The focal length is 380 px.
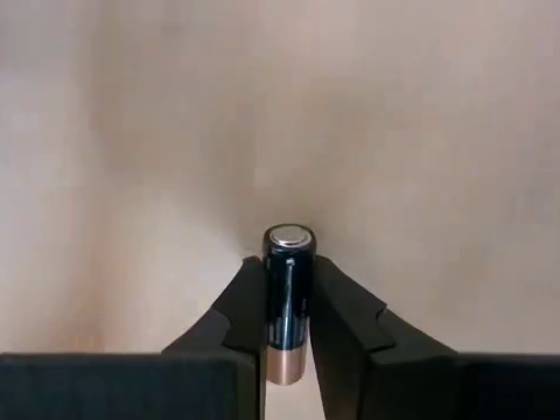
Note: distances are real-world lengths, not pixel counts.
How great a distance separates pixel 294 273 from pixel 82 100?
0.225 ft

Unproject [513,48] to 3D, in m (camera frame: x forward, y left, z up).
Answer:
(0.095, -0.057, 0.039)

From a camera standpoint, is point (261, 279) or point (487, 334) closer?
point (261, 279)

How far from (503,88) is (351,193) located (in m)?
0.046

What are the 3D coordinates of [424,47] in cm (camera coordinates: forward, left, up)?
(9.3, -3.4, 3.9)

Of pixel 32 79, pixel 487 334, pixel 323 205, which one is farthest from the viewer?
pixel 487 334

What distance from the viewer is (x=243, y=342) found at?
2.38 inches

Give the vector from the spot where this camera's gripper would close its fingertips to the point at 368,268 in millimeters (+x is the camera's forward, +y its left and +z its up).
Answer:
(13, -25, 1)

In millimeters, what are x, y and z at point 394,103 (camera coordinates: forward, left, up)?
(99, -29, 27)

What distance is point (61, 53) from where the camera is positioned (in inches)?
3.39

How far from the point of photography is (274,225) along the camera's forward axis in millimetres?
107

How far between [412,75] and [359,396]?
2.93 inches

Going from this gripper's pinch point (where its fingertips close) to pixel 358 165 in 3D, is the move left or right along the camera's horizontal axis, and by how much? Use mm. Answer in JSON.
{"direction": "right", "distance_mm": 18}

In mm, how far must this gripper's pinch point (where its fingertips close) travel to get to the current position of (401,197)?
40

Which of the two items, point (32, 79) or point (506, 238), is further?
point (506, 238)

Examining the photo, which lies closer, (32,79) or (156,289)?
(32,79)

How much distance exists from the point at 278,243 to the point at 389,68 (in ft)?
0.168

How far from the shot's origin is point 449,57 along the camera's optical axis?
94 millimetres

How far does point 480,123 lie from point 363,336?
70mm

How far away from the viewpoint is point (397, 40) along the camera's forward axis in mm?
92

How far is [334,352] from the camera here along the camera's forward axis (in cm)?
7.8

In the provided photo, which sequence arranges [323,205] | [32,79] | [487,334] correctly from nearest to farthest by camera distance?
[32,79] → [323,205] → [487,334]

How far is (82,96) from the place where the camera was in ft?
0.299

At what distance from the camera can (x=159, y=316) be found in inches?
4.97

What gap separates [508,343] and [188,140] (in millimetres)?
136

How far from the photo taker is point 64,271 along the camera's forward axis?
11.5 cm

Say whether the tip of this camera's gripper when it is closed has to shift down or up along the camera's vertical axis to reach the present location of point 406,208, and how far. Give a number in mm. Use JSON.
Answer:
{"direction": "up", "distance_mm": 21}
